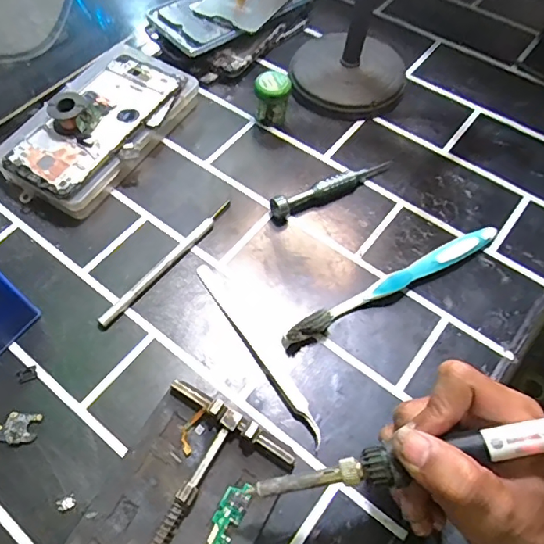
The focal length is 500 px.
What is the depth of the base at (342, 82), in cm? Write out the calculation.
Opposite edges: (289, 76), (405, 76)
True size across the line of sight ≈ 10.9 cm
Size in pixels = 405 - 289 = 116 px
Depth = focal length × true size / size in pixels = 500 × 10.9 / 116 = 47.0 cm
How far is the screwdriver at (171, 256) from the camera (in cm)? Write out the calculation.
Opposite edges: (98, 327), (230, 204)
True size across the line of sight ≈ 13.5 cm
Size in pixels = √((230 - 98)² + (327 - 204)²) = 180 px
Depth = focal length × true size / size in pixels = 500 × 13.5 / 180 = 37.5 cm
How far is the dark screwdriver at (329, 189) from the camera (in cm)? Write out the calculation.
Opposite edges: (270, 215), (389, 162)
True size across the line of sight ≈ 10.6 cm
Size in pixels = √((389 - 270)² + (215 - 162)²) = 130 px
Depth = focal length × true size / size in pixels = 500 × 10.6 / 130 = 40.8 cm
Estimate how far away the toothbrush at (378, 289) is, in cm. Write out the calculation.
Opposite edges: (283, 342), (496, 229)
True size across the line of sight ≈ 17.3 cm
Size in pixels = √((496 - 283)² + (342 - 229)²) = 241 px
Depth = focal length × true size / size in pixels = 500 × 17.3 / 241 = 35.9 cm
